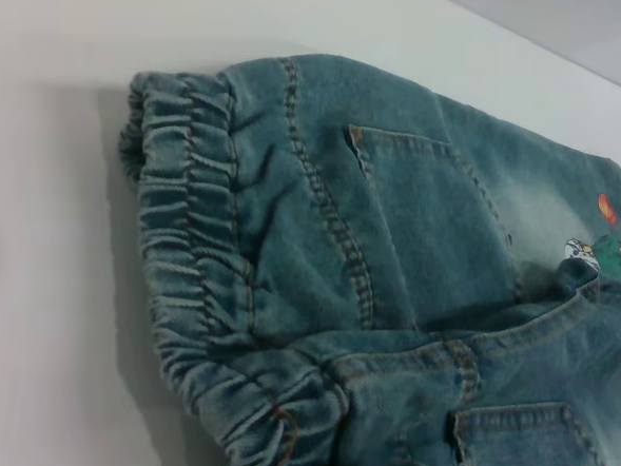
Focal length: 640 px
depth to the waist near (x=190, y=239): 9 in
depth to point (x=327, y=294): 10 in
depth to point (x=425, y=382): 10 in
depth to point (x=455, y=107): 16 in
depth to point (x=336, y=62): 13 in
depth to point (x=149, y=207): 9 in
